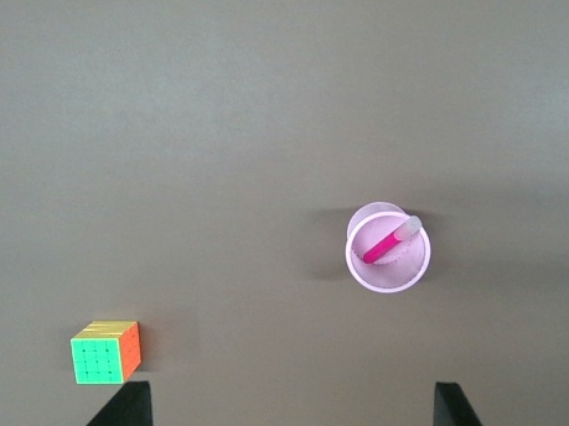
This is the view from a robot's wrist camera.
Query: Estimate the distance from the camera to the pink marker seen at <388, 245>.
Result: 21.3 inches
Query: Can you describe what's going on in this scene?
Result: A light pinkish-purple cup holding a pink marker stands on a plain grey-brown surface. A puzzle cube sits off to the lower left, and two dark gripper fingers poke in from the bottom edge. The rest of the surface is empty.
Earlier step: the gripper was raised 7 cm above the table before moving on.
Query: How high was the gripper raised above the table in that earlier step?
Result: 7 cm
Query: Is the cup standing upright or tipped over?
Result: The cup is standing upright with its open top facing the camera.
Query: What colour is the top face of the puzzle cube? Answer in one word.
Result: Yellow
